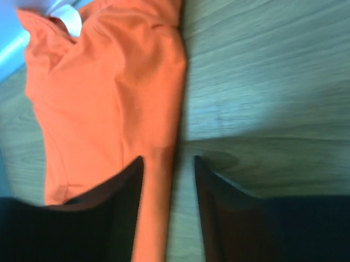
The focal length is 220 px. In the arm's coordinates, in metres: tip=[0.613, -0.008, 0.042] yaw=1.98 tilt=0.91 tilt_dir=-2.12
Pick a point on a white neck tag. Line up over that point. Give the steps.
White neck tag: pixel (68, 13)
Where the gripper would land: (184, 154)
Offset right in the picture ≈ -0.119 m
Offset up in the picture ≈ 0.121 m
Picture right, in the arm's axes = (cos(yaw), sin(yaw)) = (cos(1.98), sin(1.98)) = (-0.398, 0.917)
Picture up, in the arm's axes = (-sin(yaw), cos(yaw)) = (-0.917, -0.398)
Move = offset right · picture right + offset up · picture up = -0.119 · (-0.398, 0.917) + 0.121 · (-0.917, -0.398) = (-0.064, -0.157) m
New position = tip + move = (0.613, -0.008) + (-0.064, -0.157) = (0.549, -0.165) m
Distance to move = √((-0.064)² + (-0.157)²) = 0.170 m
Lined up before the move (within 0.02 m)? 0.170 ≥ 0.02, so no
